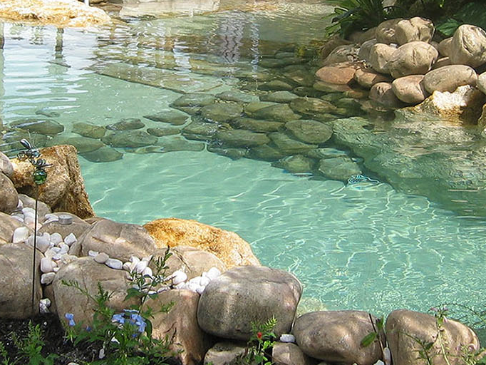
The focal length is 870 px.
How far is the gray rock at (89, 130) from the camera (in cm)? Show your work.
Opposite edges: (72, 127), (105, 134)
Real size ≈ 29.3 cm
Size in pixels = √((105 − 72)² + (134 − 127)²) = 34 px
Distance from the camera = focal length × real size ÷ size in pixels = 870 × 29.3 ÷ 34 = 749.7 cm
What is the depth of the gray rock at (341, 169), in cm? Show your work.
Opposite edges: (318, 163), (361, 173)
Real size ≈ 34.3 cm
Size in pixels = √((361 − 318)² + (173 − 163)²) = 44 px
Distance from the camera = focal length × real size ÷ size in pixels = 870 × 34.3 ÷ 44 = 678.2 cm
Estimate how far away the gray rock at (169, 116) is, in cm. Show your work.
Opposite edges: (145, 116), (184, 122)
Real size ≈ 36.4 cm
Size in pixels = √((184 − 145)² + (122 − 116)²) = 39 px
Distance from the camera = focal length × real size ÷ size in pixels = 870 × 36.4 ÷ 39 = 812.0 cm
